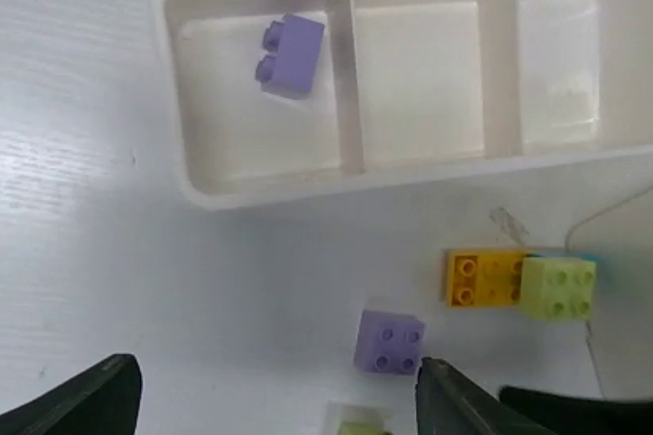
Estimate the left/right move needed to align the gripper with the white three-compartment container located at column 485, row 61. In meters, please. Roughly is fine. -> 0.11 m to the right to line up with the white three-compartment container located at column 485, row 61.
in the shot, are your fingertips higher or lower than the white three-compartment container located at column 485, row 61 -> The fingertips are lower in the shot.
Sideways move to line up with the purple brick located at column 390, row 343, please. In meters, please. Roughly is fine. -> Something like 0.06 m to the right.
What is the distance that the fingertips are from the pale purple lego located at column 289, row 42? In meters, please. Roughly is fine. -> About 0.19 m straight-line.
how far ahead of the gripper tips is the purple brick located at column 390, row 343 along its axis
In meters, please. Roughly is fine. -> About 0.12 m, forward only.
